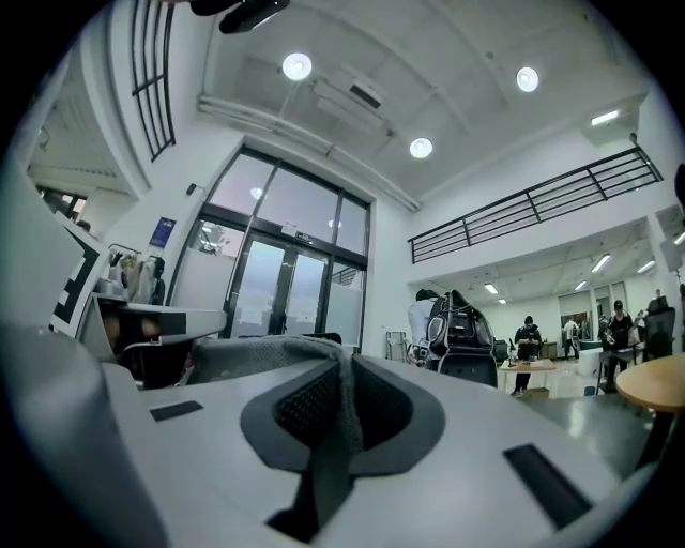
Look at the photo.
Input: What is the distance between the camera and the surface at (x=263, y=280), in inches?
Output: Estimated at 102.0 inches.
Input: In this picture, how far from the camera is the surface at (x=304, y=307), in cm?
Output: Roughly 290.0 centimeters from the viewpoint.
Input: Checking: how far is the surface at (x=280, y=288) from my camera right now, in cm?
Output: Looks like 272.9 centimeters.
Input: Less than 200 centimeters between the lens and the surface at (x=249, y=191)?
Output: no
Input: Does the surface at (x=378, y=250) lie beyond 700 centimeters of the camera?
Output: no
